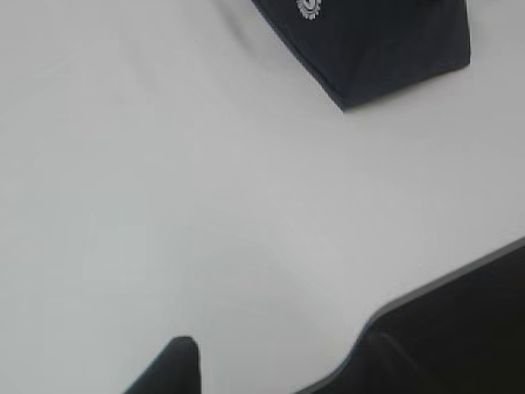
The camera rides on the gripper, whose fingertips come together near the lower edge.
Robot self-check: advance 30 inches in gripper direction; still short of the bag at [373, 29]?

No

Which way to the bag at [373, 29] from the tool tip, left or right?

Right

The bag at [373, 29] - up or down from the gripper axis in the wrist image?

Up

